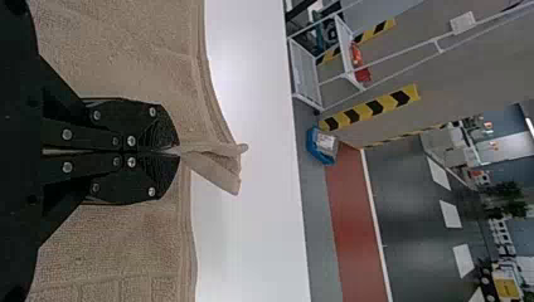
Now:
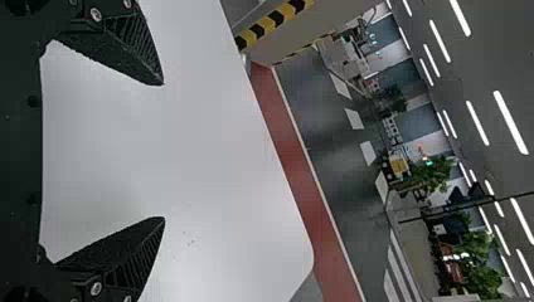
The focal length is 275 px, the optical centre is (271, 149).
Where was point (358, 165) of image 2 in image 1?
[446, 274]
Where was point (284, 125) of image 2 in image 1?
[361, 213]
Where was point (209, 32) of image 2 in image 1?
[269, 198]
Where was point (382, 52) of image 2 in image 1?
[498, 142]
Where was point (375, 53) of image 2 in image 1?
[490, 142]
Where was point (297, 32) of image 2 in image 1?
[396, 122]
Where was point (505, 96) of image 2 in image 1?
out of view
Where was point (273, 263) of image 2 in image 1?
out of view
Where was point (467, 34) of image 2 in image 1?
out of view
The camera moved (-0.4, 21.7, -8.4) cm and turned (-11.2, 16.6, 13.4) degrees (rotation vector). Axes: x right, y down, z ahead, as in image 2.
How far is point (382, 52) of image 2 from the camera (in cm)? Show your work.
Same point in image 1: (498, 142)
Lens distortion: small
Corrected for the turn = (498, 142) rotated by (11.2, -16.6, -13.4) degrees = (381, 55)
Shift in y = 55 - 52 = 3 px, too small to triangulate
Depth: about 1225.6 cm
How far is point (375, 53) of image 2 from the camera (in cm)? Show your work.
Same point in image 1: (490, 142)
Lens distortion: small
Corrected for the turn = (490, 142) rotated by (11.2, -16.6, -13.4) degrees = (375, 56)
Shift in y = 56 - 53 = 3 px, too small to triangulate
Depth: about 1235.6 cm
